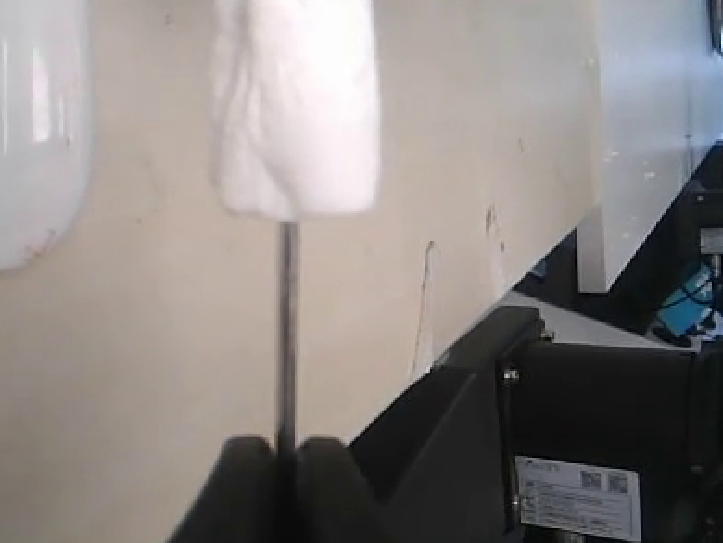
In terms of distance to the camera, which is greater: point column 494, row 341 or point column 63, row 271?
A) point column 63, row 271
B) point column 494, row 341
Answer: B) point column 494, row 341
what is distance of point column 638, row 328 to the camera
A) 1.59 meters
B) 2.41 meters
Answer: A) 1.59 meters
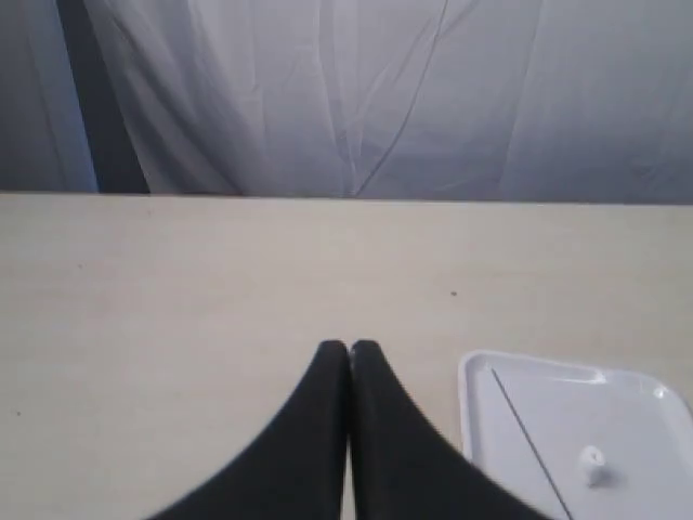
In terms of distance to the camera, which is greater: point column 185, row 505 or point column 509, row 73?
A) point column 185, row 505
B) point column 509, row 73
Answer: B) point column 509, row 73
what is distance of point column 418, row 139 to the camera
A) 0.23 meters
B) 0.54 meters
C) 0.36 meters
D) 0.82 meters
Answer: D) 0.82 meters
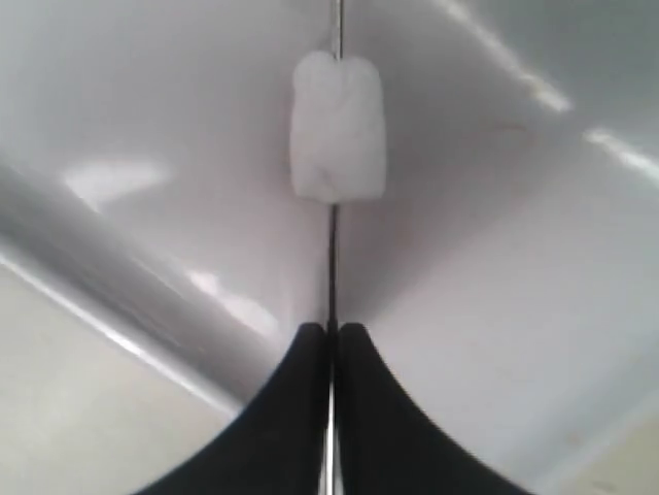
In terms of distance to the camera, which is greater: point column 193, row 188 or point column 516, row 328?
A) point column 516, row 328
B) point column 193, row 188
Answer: A) point column 516, row 328
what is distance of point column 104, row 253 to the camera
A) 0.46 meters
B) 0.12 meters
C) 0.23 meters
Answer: B) 0.12 meters
